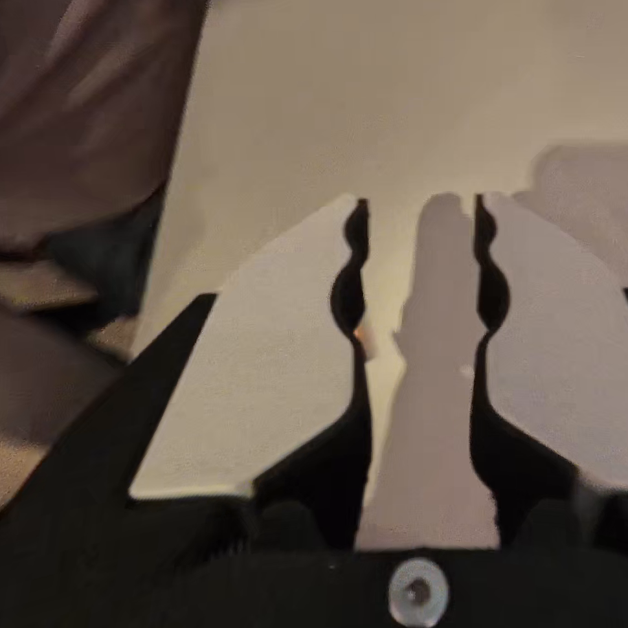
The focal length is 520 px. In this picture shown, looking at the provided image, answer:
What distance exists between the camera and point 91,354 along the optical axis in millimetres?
432

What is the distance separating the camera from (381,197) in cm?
23.3

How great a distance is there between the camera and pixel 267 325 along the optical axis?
9.3 cm

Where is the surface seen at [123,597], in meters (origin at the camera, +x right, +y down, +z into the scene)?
(-0.018, 0.028, 0.064)

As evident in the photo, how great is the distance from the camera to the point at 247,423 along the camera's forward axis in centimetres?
7.8

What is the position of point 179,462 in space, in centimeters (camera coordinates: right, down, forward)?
(-1.5, 1.8, 7.5)

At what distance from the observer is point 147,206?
0.42m

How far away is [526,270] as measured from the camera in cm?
9.4

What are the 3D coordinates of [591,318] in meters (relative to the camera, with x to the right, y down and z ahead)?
(0.047, 0.001, 0.082)

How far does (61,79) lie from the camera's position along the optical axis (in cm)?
30.0

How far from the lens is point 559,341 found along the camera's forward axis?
79mm

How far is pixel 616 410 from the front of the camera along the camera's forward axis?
6.8cm
